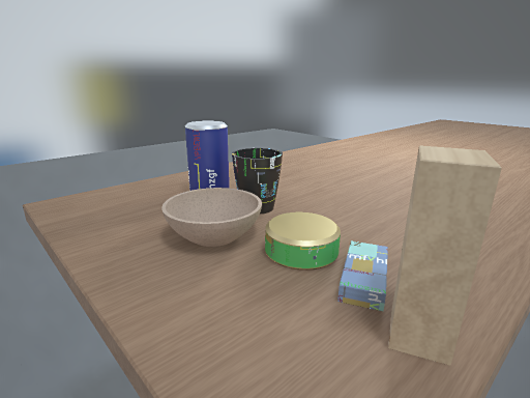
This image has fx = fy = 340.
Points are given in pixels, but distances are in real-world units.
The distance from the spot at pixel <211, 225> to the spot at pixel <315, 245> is 11 cm.
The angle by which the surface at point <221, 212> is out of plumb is 43°.
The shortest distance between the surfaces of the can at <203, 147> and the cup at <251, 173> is 3 cm.
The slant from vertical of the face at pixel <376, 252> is 90°.
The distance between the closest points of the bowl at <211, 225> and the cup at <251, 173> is 2 cm.
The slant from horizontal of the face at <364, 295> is 88°.
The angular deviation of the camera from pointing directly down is 70°.
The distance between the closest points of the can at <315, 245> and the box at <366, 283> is 1 cm.
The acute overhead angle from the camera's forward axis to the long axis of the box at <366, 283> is 20°.
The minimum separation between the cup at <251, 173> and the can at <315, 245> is 7 cm.
